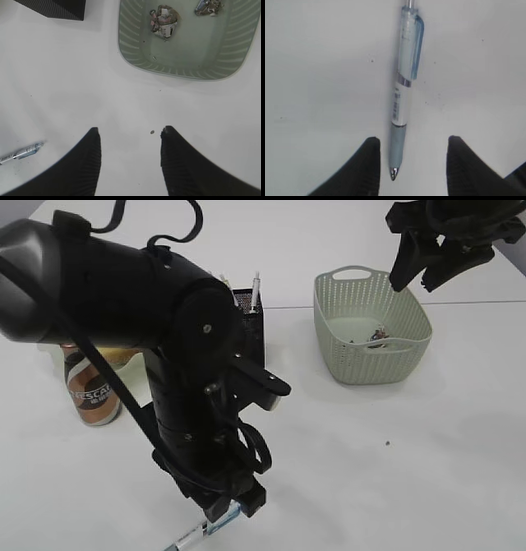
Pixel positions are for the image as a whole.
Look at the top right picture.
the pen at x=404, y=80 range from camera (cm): 18.0
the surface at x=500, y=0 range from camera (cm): 16.1
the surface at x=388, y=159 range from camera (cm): 21.9
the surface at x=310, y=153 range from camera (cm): 21.9
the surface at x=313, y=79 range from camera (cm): 19.0
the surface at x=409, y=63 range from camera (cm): 17.5
